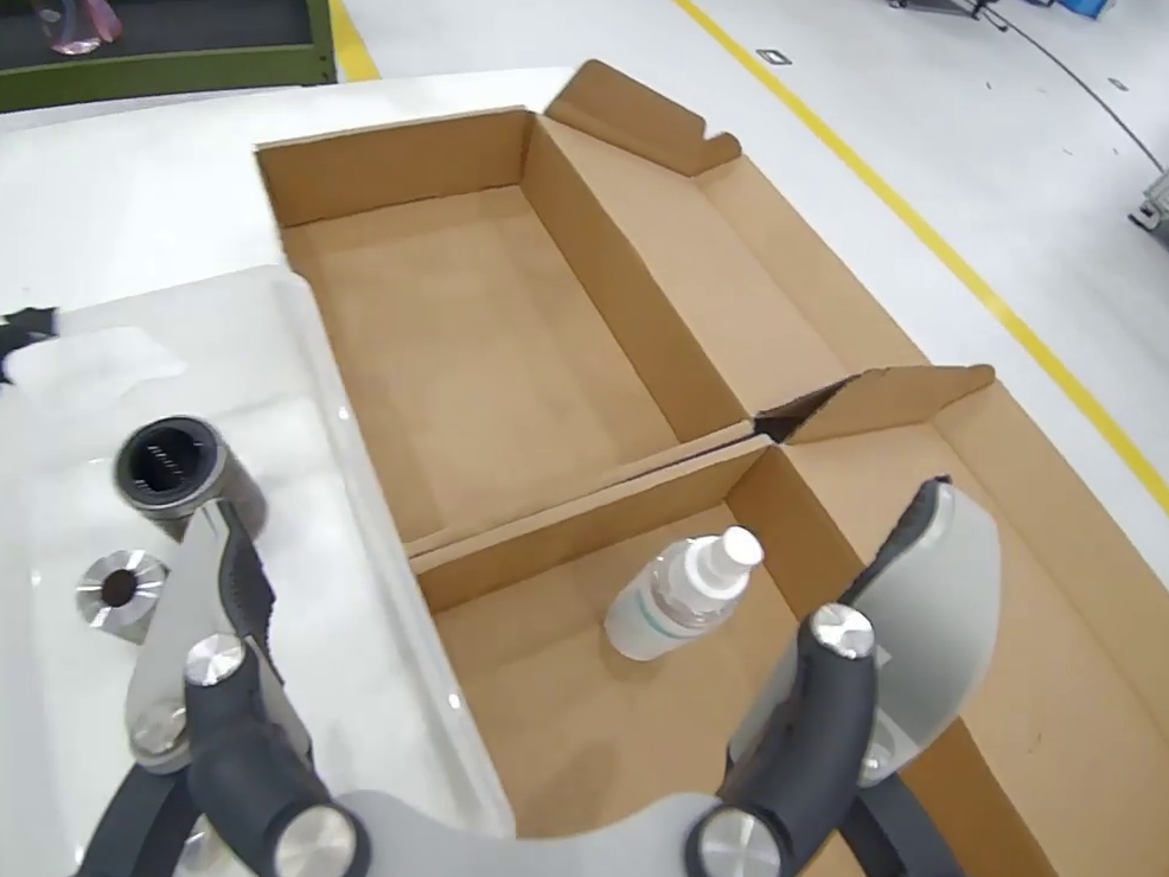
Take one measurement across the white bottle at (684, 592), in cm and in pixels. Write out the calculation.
True span ≈ 3.8 cm
Opposite edges: (654, 559), (716, 627)
Span in the image = √((716 − 654)² + (627 − 559)²) = 92 px
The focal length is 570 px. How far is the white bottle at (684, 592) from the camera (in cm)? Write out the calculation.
Distance from the camera = focal length × true span ÷ span in the image = 570 × 3.8 ÷ 92 = 23.5 cm
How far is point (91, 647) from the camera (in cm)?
27.9
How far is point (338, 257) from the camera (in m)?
0.42
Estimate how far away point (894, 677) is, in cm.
8.2
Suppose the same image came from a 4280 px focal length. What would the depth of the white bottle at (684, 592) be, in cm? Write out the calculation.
Distance from the camera = focal length × true span ÷ span in the image = 4280 × 3.8 ÷ 92 = 176.8 cm
